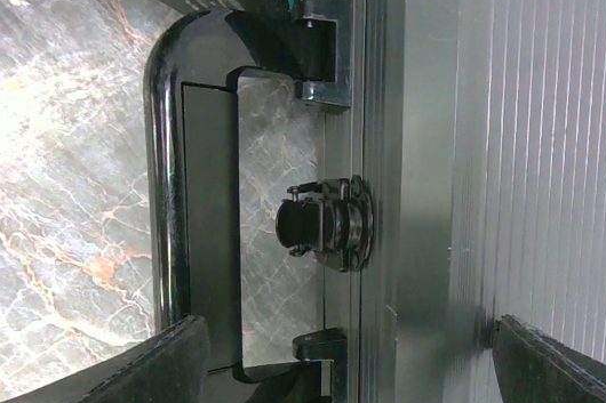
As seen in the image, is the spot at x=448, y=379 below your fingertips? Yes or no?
Yes.
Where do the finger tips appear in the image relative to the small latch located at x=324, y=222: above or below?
Below.
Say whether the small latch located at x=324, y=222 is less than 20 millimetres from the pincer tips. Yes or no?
No.
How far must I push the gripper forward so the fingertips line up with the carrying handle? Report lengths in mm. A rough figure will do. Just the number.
65
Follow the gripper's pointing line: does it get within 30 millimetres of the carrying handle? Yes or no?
No.
